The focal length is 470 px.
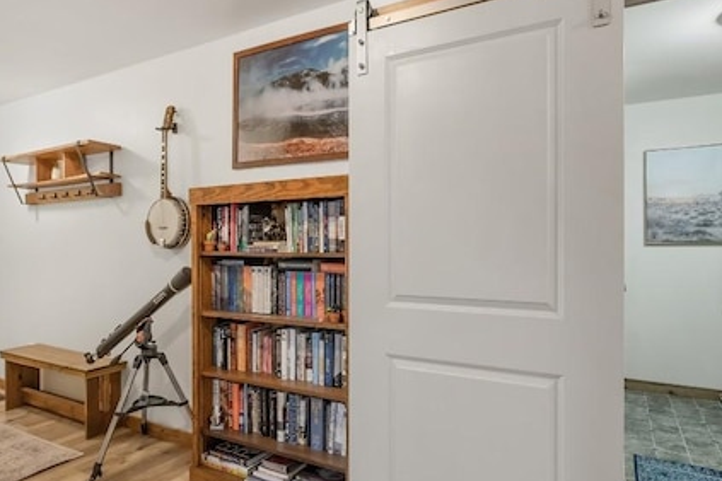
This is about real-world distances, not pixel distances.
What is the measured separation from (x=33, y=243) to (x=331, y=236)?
9.97 feet

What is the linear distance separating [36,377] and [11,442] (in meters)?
0.87

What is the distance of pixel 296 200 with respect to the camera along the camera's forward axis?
2177mm

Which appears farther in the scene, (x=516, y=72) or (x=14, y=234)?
(x=14, y=234)

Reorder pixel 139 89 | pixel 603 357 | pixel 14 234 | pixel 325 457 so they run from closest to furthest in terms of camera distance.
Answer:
1. pixel 603 357
2. pixel 325 457
3. pixel 139 89
4. pixel 14 234

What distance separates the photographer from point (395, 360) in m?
1.77

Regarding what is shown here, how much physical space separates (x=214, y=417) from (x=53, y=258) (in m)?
2.20

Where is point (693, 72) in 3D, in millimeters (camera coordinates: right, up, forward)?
(2310, 1169, 3379)

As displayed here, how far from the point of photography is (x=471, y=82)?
162 cm

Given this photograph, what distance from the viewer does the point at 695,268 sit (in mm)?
3947

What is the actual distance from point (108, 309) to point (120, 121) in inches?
52.1

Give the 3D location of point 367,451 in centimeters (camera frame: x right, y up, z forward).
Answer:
(2, -82, 181)

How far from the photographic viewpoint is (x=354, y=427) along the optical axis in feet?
6.06

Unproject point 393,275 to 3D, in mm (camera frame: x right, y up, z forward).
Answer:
(118, -133, 1767)

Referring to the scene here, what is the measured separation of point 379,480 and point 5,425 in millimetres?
2785

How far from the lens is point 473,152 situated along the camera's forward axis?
5.32ft

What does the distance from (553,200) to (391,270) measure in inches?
23.9

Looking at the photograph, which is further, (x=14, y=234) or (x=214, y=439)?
(x=14, y=234)

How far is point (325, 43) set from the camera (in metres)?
2.41

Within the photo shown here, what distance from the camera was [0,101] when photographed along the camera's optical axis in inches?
153

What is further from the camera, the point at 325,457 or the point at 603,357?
the point at 325,457

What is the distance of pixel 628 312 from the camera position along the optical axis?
424 centimetres

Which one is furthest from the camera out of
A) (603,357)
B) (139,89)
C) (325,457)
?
(139,89)
